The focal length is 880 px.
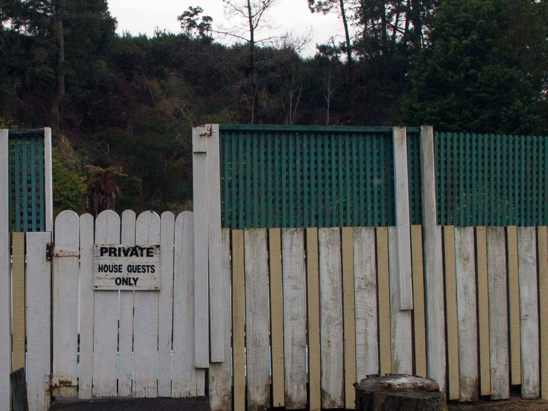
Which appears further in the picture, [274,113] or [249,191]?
[274,113]

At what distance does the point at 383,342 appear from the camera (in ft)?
24.1

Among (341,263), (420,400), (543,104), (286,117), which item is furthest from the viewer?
(286,117)

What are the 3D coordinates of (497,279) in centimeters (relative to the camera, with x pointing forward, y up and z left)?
(781, -64, -183)

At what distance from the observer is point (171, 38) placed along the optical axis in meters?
51.1

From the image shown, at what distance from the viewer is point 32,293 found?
6696 millimetres

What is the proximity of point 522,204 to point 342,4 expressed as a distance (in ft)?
139

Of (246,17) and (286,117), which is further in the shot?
(286,117)

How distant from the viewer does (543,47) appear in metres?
35.9

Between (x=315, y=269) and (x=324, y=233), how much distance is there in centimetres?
30

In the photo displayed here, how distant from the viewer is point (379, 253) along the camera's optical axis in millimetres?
7434

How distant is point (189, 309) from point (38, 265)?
1.24 metres

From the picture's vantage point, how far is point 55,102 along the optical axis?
43.6 m

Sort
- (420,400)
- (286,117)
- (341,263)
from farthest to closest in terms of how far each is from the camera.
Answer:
(286,117) → (341,263) → (420,400)

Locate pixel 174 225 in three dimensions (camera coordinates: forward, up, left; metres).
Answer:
(6.95, -0.16, 0.79)

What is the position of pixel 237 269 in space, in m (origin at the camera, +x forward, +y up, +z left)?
(7.02, -0.51, 0.30)

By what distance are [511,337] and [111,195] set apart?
70.6 ft

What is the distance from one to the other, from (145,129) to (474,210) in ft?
121

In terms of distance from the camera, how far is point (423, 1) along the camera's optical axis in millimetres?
45856

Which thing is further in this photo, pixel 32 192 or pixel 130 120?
pixel 130 120

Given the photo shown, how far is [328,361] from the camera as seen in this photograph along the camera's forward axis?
7184 millimetres

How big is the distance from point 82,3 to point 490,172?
3851 centimetres

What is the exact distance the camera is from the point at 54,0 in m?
43.2
